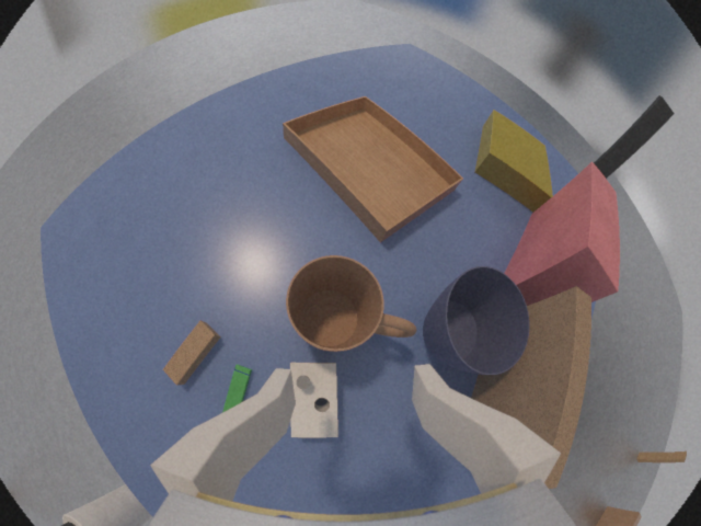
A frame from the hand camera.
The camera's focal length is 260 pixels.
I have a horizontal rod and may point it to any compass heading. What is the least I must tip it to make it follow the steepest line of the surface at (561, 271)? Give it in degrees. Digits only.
90
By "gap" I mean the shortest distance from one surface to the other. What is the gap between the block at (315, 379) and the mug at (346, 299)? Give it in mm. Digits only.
12
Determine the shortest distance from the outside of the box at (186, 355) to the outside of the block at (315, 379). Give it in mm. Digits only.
81
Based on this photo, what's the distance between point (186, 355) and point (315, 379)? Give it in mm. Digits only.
134
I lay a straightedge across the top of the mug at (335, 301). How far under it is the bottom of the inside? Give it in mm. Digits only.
76
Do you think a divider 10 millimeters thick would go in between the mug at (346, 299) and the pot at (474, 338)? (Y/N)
Y.
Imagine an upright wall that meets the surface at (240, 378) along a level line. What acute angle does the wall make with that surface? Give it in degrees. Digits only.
89
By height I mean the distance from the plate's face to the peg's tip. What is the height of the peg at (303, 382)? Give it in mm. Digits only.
15
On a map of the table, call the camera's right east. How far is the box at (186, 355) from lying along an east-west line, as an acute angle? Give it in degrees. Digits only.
55
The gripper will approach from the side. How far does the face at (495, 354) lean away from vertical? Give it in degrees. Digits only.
10
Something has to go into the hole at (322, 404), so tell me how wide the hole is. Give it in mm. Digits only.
14
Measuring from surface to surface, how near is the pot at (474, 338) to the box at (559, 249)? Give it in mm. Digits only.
32
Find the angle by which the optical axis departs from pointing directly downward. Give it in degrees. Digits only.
24
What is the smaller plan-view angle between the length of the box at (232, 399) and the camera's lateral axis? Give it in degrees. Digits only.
76
